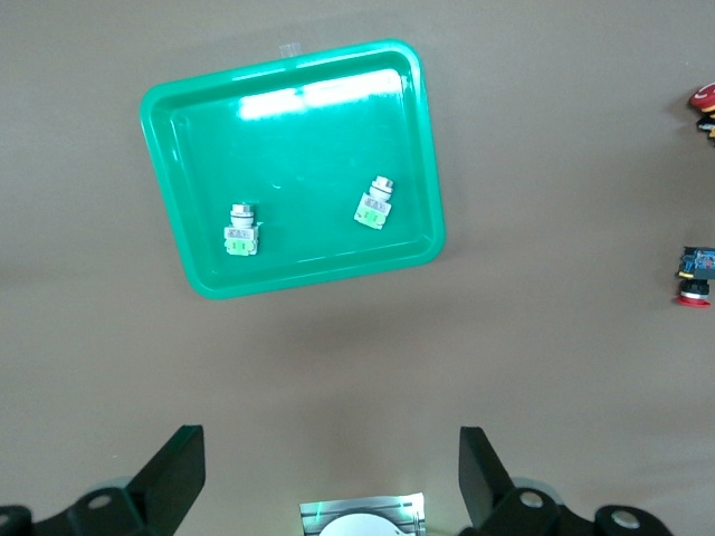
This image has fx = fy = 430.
the spot at (x=285, y=474) depth	0.666 m
the spot at (x=409, y=278) depth	0.583 m
distance from camera to the spot at (x=201, y=67)	0.513 m
distance between the spot at (x=361, y=241) and the spot at (x=579, y=114)	0.311 m
camera range to the spot at (x=361, y=241)	0.568 m
the spot at (x=409, y=278) to the spot at (x=201, y=67) straight line	0.366 m
more distant: the spot at (x=534, y=240) or the spot at (x=85, y=498)	the spot at (x=534, y=240)
